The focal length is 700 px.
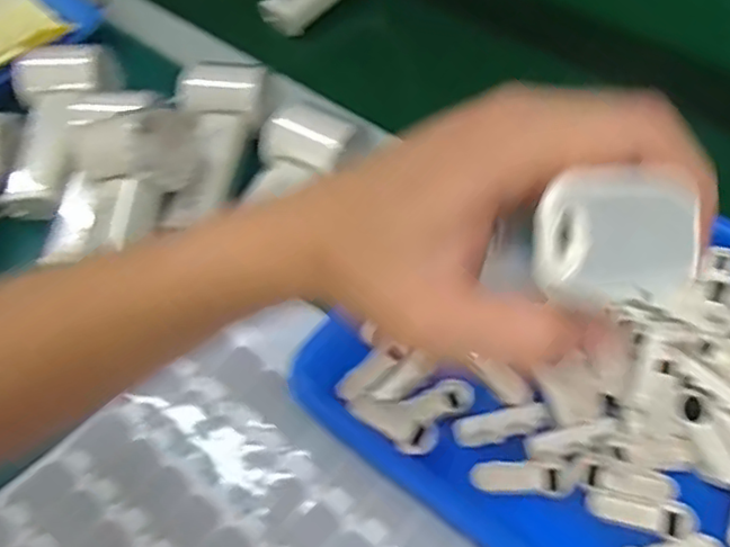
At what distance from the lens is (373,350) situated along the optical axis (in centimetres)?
43.0

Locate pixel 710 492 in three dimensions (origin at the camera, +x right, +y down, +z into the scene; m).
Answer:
(0.179, 0.114, 0.348)

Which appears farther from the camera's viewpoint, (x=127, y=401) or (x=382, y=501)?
(x=127, y=401)

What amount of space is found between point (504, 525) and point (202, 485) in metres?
0.167

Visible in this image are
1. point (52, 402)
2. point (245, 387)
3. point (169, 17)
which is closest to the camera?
point (52, 402)

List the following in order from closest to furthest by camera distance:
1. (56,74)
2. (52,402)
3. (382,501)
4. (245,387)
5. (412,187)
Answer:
(412,187) < (52,402) < (382,501) < (245,387) < (56,74)

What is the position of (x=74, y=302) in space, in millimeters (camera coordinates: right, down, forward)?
(-91, 8, 242)

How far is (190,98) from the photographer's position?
539 mm

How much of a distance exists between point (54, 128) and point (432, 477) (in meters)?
0.361

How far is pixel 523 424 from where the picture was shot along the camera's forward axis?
0.385m

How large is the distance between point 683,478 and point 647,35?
659 mm

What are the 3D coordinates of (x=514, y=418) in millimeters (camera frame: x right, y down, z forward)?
(84, 80, 386)

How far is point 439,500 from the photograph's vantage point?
14.81 inches

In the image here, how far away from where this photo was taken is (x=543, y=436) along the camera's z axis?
0.376 m

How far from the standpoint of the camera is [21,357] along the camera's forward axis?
257 millimetres

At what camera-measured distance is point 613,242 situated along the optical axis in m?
0.162

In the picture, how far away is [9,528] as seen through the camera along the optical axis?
1.363 ft

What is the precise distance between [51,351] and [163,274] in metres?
0.052

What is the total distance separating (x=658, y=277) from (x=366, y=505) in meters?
0.262

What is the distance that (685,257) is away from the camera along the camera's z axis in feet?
0.521

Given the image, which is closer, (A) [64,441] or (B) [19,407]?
(B) [19,407]

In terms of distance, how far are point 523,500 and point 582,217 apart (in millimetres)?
244

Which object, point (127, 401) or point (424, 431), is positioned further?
point (127, 401)
